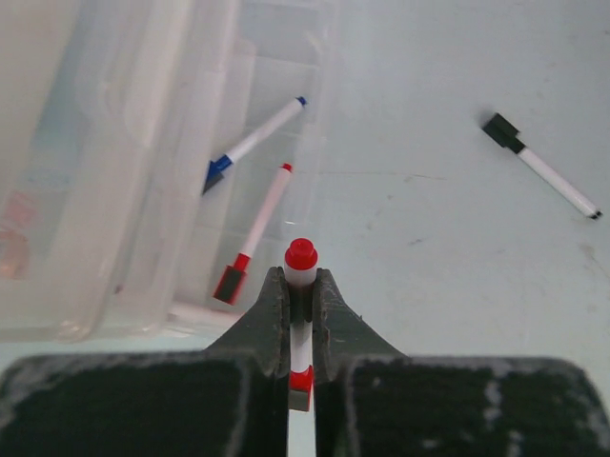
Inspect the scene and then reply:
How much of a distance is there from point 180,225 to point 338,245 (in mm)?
114

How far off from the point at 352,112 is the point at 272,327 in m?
0.257

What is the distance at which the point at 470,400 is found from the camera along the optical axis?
0.031m

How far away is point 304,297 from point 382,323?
18.2cm

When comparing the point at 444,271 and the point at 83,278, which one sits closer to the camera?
the point at 83,278

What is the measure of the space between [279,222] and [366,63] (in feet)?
0.486

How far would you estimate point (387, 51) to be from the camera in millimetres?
330

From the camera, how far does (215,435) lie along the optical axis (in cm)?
3.0

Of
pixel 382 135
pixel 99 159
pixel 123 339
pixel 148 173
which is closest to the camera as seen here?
pixel 99 159

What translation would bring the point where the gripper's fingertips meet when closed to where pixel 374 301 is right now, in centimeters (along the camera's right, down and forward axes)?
(4.7, 3.2, 13.4)

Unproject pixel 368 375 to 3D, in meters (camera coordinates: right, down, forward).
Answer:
(0.005, 0.012, 0.033)

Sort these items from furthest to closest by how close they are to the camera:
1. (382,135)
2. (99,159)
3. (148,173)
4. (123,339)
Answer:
(382,135)
(123,339)
(148,173)
(99,159)

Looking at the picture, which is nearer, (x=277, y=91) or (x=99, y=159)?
(x=99, y=159)

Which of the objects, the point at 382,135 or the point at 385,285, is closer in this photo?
the point at 385,285

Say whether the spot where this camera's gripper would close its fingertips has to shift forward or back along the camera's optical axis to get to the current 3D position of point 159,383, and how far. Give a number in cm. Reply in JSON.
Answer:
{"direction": "back", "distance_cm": 11.7}

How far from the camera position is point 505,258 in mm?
288

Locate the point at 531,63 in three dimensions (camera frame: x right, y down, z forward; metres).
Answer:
(0.182, -0.133, 0.325)

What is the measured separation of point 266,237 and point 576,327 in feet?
0.732

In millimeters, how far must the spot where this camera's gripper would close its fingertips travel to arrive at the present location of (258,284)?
143

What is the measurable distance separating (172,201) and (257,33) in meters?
0.156

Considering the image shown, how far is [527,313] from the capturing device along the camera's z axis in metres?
0.278

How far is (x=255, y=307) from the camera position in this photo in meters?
0.103

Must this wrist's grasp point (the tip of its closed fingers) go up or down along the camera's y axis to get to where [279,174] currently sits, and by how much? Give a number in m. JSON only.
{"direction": "up", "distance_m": 0.057}

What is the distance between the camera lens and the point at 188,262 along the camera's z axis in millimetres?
290

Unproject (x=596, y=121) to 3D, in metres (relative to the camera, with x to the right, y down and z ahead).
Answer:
(0.226, -0.083, 0.311)

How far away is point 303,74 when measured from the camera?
1.068 ft

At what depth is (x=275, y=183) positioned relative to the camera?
297mm
